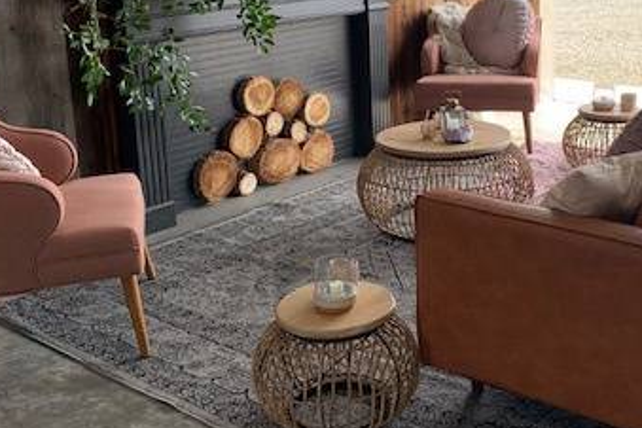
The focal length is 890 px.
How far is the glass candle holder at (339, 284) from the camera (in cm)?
226.0
